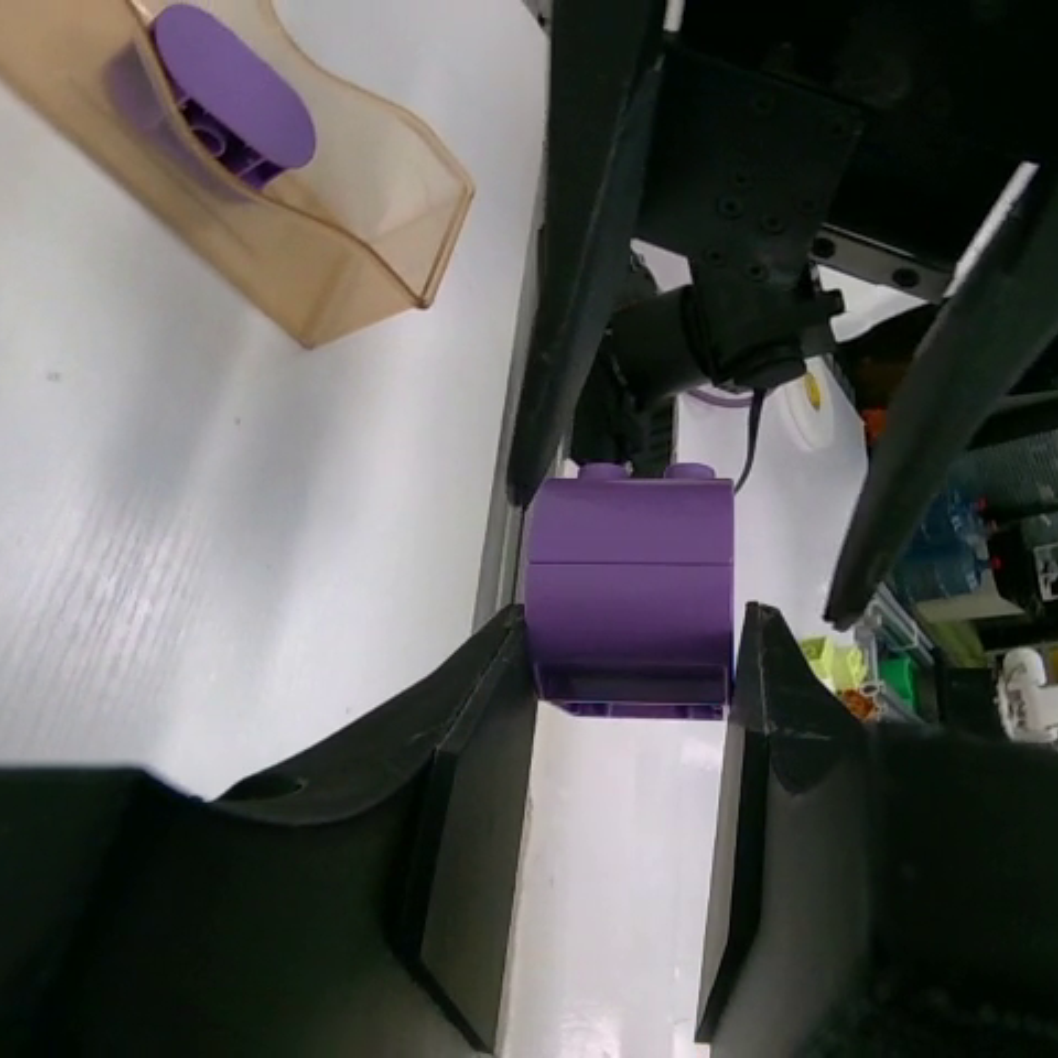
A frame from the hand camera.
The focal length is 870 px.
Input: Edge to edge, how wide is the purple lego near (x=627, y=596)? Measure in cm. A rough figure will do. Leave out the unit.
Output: 3
